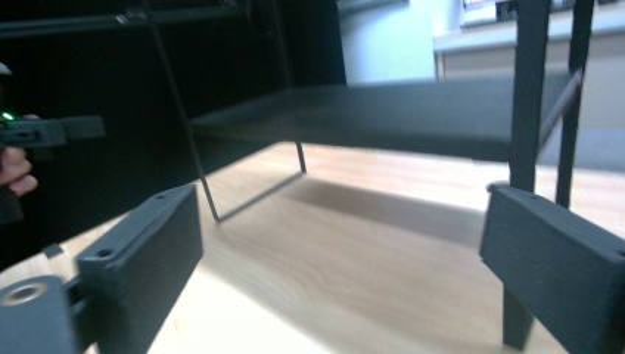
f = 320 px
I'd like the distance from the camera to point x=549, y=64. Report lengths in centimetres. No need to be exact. Roughly 133 centimetres.
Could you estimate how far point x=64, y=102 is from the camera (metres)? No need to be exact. Roughly 1.02 metres.
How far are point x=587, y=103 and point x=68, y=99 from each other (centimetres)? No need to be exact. Roughly 196 centimetres.
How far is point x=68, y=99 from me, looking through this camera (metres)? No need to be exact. Roughly 1.02 metres.
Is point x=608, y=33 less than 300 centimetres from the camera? Yes.
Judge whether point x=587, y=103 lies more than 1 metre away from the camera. Yes.
